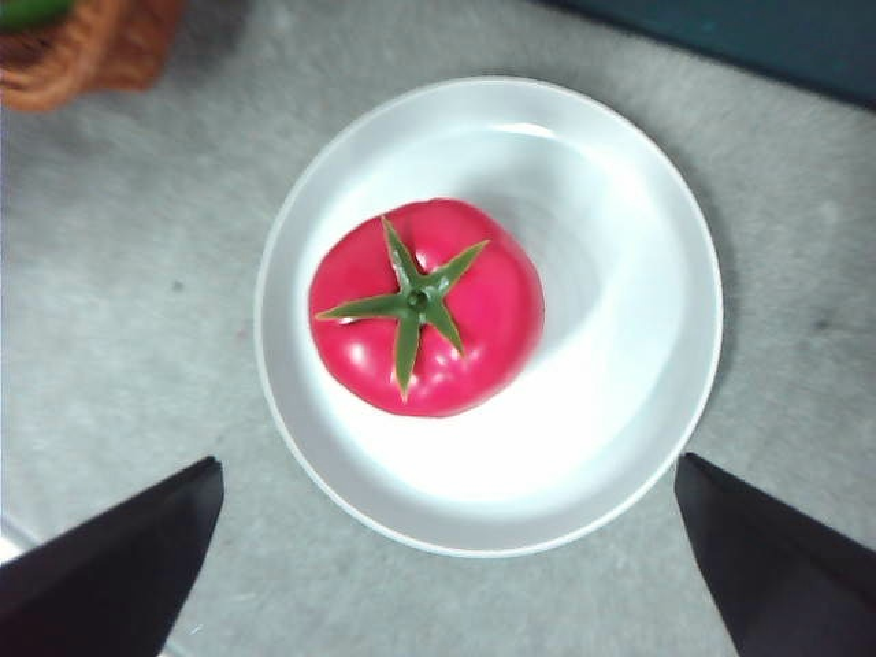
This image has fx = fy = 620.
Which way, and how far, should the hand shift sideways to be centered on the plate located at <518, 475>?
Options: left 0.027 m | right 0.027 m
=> right 0.027 m
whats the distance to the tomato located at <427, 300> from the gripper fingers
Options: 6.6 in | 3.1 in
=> 3.1 in
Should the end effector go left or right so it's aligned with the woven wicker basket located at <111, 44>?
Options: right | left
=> left
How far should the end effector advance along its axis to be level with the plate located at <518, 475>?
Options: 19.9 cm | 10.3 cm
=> 10.3 cm
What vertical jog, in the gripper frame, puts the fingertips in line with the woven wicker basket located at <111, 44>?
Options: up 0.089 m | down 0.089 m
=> up 0.089 m
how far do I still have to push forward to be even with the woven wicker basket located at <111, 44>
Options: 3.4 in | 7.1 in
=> 7.1 in
